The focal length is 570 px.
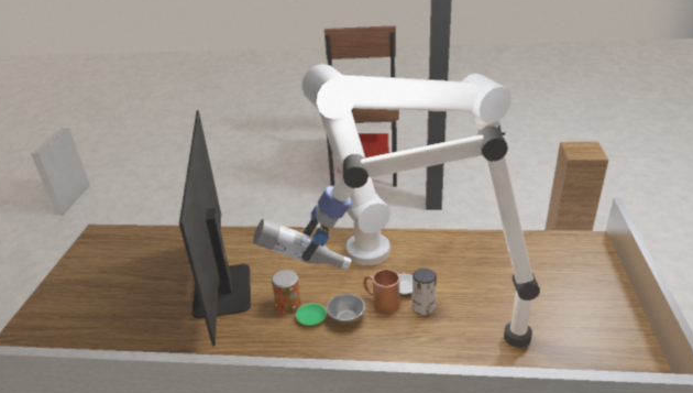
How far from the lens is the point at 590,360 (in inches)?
55.62

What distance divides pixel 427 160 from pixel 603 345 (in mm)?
728

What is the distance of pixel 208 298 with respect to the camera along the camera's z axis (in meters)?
1.412

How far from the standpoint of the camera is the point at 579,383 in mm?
914

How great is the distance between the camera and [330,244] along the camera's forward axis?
1882mm

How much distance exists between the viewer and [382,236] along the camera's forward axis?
6.063 ft

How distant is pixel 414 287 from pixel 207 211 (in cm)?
60.7

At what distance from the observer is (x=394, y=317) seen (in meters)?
1.579

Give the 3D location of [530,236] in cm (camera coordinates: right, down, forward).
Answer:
(60.2, 13.0, 186.1)

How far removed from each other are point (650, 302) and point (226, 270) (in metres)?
1.165

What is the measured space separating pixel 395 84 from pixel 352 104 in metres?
0.134

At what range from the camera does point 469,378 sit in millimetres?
934

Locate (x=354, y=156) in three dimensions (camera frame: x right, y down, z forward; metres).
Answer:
(0.017, -0.083, 1.206)

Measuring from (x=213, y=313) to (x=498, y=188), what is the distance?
0.781 meters

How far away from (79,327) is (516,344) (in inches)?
47.72

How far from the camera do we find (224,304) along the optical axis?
1.649 metres

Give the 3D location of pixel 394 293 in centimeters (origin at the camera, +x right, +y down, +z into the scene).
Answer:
(13.2, 26.6, 155.8)

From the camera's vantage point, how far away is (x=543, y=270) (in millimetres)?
1714
